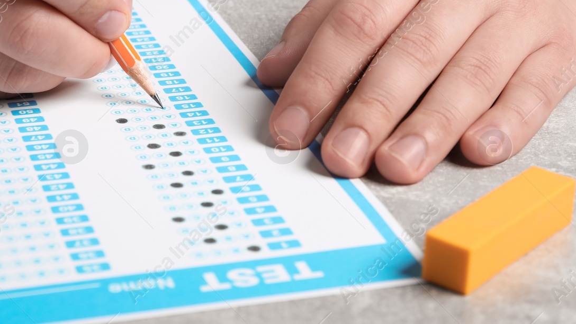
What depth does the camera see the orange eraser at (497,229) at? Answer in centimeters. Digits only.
29.3
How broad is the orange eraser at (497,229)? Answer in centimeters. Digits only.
1.8
